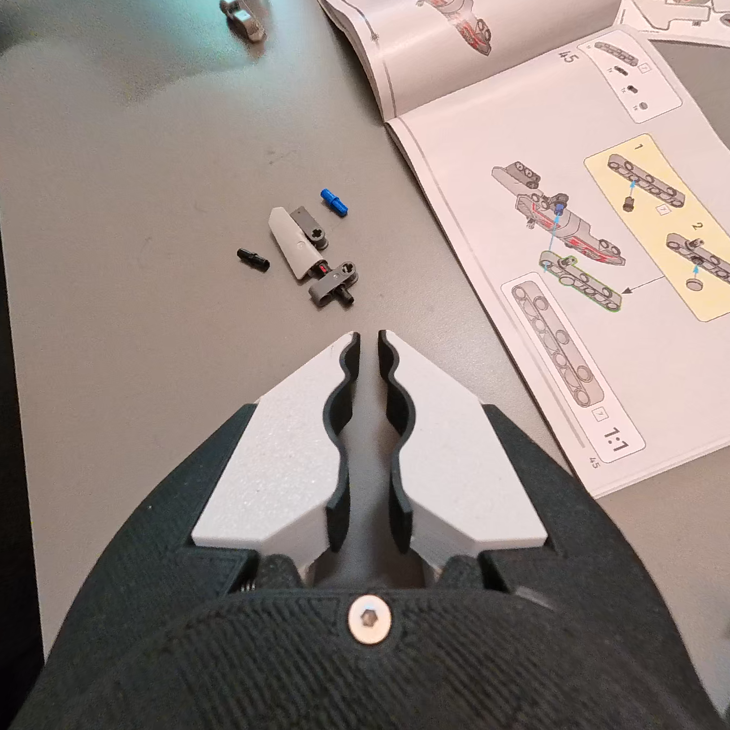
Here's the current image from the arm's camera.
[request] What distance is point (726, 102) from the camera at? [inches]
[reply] 6.5 inches
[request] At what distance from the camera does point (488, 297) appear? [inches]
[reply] 6.0 inches
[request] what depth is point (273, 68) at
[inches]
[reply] 8.3 inches
